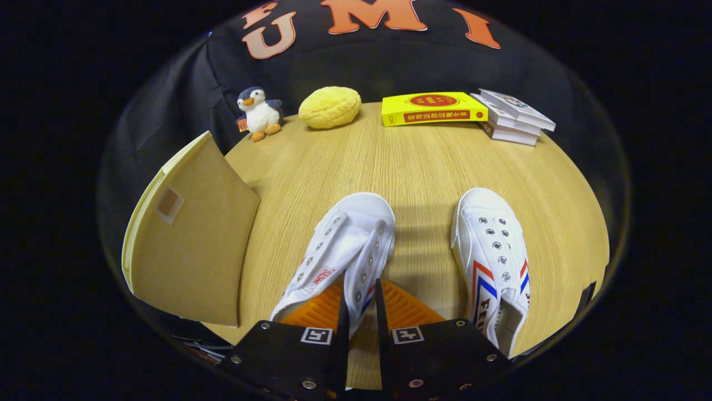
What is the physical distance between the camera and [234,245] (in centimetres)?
21.0

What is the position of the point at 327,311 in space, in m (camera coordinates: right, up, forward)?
(-0.021, -0.074, 0.096)

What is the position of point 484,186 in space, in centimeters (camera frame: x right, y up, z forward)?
(20.1, 3.9, 24.7)

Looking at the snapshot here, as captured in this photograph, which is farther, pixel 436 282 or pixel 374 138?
pixel 374 138

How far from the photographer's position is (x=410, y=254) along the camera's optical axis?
0.20 m

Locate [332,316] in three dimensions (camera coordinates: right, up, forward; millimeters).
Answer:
(-17, -75, 90)

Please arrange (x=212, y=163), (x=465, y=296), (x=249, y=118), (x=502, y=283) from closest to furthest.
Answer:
(x=502, y=283) → (x=465, y=296) → (x=212, y=163) → (x=249, y=118)

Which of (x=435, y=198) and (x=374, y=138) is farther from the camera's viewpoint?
(x=374, y=138)

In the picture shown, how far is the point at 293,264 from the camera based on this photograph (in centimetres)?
21.5

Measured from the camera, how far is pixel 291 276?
0.20 meters

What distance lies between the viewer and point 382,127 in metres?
0.39

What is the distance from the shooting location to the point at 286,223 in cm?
26.2

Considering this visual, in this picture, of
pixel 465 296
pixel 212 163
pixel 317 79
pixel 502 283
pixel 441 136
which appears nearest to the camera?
pixel 502 283

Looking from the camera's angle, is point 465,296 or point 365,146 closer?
point 465,296

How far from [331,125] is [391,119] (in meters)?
0.15

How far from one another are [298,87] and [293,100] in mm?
82

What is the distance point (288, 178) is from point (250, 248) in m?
0.17

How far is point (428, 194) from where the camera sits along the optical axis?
10.06 inches

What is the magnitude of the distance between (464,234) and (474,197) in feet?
0.20

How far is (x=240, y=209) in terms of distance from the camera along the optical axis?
237 millimetres

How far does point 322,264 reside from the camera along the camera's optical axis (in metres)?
0.13

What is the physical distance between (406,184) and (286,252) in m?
0.21

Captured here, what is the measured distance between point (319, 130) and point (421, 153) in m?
0.28
